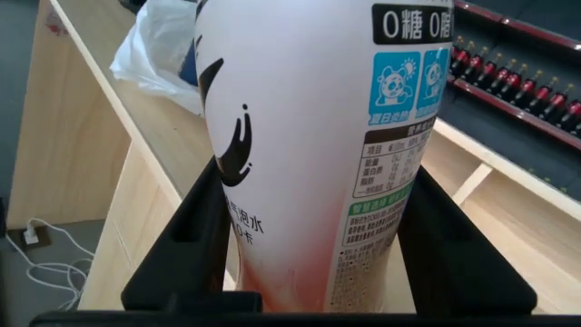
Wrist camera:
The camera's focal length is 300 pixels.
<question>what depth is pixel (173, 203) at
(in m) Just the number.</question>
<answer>0.323</answer>
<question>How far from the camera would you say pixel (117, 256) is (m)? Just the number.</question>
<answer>0.443</answer>
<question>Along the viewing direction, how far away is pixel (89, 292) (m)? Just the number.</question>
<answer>0.529</answer>
